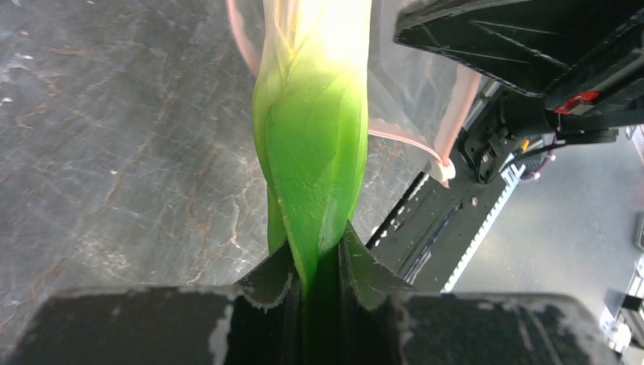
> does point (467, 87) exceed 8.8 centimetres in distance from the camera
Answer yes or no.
yes
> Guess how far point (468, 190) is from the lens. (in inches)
16.1 inches
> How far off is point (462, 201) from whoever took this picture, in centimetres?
40.4 centimetres
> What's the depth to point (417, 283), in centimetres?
37.1 centimetres
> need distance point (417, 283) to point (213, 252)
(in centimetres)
22.6 centimetres
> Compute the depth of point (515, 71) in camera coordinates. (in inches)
6.3 inches
